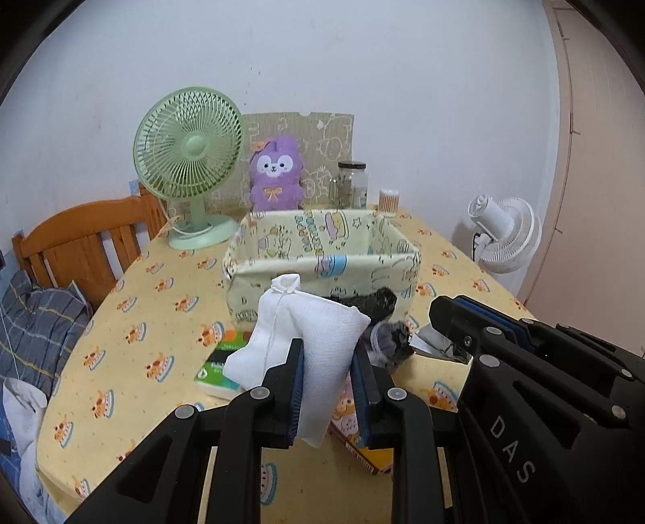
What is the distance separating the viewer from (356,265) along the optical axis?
0.738ft

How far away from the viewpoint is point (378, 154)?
27.03 inches

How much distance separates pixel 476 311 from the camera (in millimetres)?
99

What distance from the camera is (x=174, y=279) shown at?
0.363 m

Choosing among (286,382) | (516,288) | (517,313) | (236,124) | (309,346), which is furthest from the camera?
(516,288)

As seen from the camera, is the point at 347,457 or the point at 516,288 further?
the point at 516,288

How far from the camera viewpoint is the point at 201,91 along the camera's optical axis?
12.54 inches

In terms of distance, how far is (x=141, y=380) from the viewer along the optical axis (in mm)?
191

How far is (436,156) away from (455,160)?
3.28 inches

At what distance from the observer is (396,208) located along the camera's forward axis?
649mm

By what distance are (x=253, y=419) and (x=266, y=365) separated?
0.069 m

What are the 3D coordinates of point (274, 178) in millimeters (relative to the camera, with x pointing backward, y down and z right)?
(-574, -205, -115)

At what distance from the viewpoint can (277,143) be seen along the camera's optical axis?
1.958ft

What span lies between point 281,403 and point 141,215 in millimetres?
765

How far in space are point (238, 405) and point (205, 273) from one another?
0.365 m

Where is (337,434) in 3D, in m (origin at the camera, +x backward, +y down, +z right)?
(-0.156, 0.131, 0.011)

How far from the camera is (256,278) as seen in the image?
0.708ft

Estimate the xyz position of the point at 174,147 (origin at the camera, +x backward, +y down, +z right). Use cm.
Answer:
(-33.1, -19.7, -24.6)

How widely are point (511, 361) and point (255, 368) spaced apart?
12.6cm

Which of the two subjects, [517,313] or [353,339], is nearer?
[353,339]

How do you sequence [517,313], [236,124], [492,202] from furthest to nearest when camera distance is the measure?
[492,202]
[236,124]
[517,313]

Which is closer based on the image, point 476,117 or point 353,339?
point 353,339

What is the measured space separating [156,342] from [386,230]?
0.324m
